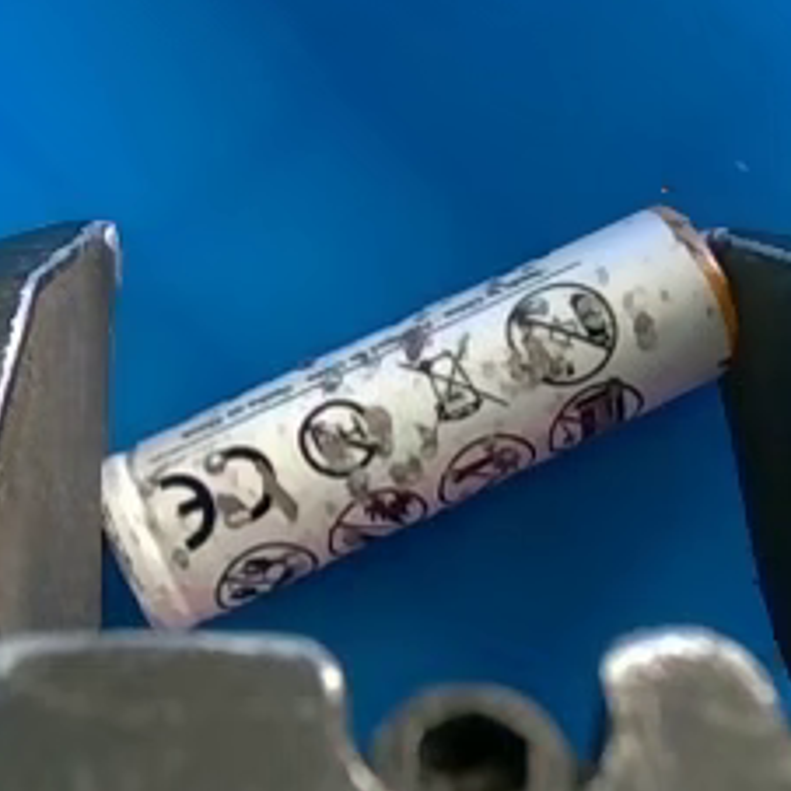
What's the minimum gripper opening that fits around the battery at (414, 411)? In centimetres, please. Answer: about 1.3 centimetres
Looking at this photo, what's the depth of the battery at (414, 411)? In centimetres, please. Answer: about 10.1 centimetres
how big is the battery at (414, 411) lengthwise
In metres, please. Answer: about 0.050 metres
